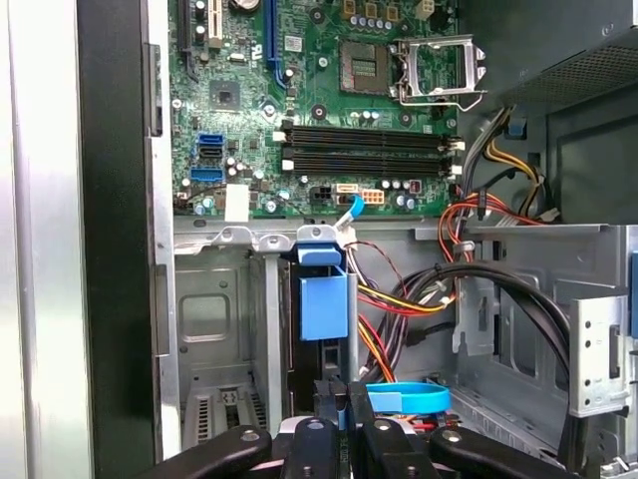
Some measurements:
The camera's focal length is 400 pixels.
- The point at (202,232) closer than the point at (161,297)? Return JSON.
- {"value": false}
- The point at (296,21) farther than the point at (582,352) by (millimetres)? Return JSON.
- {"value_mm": 103}
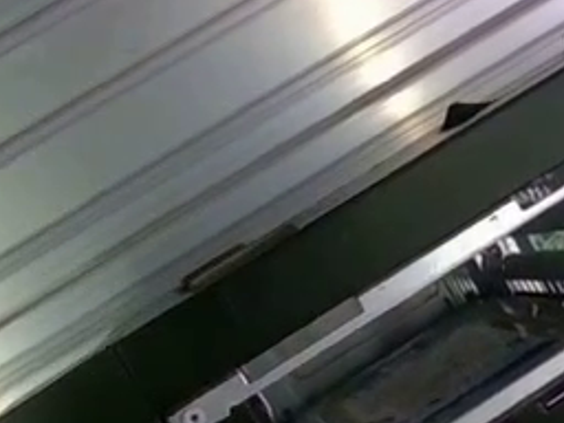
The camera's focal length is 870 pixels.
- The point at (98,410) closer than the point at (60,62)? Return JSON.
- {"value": true}
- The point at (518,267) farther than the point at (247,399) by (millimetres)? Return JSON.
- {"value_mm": 138}
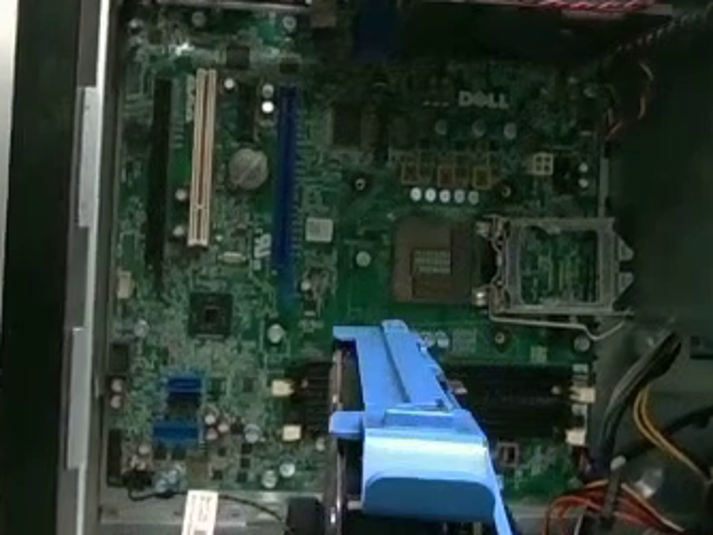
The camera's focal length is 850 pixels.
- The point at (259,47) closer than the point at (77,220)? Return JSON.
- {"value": false}
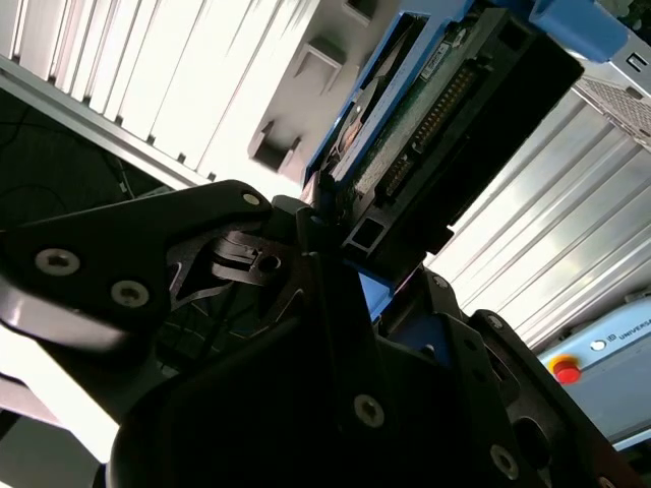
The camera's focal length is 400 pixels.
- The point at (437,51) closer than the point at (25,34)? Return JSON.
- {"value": true}
